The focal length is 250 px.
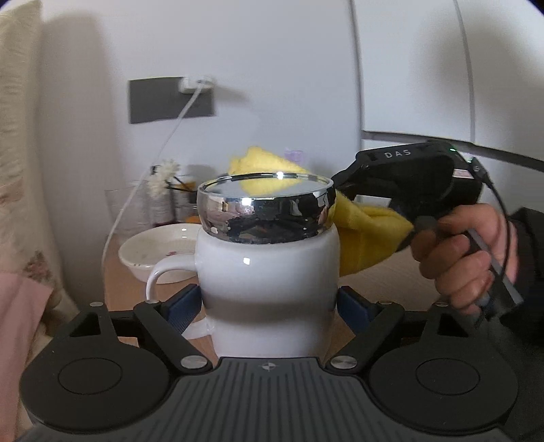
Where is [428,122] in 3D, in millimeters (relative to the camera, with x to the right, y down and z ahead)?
(410, -275, 530)

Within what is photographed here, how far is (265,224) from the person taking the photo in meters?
0.094

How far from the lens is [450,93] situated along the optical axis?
450mm

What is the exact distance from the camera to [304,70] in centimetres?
55.4

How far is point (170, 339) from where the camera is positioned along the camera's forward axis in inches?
2.75

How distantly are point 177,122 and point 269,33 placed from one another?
311 mm

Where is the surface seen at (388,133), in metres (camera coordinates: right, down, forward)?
(0.340, -0.274, 0.648)

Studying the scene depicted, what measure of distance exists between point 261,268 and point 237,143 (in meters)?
0.477

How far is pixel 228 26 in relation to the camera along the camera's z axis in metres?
0.420

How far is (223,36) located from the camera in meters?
0.423

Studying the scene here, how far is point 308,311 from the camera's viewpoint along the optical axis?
107 millimetres

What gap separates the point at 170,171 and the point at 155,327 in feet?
1.043

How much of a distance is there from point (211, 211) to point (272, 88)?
0.531 metres

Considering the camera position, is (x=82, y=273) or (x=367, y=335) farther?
(x=82, y=273)

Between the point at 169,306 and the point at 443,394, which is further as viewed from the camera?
the point at 169,306

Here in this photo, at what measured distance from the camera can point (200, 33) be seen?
396mm

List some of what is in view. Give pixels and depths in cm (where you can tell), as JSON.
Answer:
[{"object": "white ceramic mug", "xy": [269, 275], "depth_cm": 9.7}, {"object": "charger cable", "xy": [160, 150]}, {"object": "white bowl", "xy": [153, 252], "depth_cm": 33.2}, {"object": "yellow cloth", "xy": [364, 238]}, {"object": "shiny chrome lid", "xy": [267, 211], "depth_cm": 9.2}]

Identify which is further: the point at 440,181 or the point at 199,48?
the point at 199,48
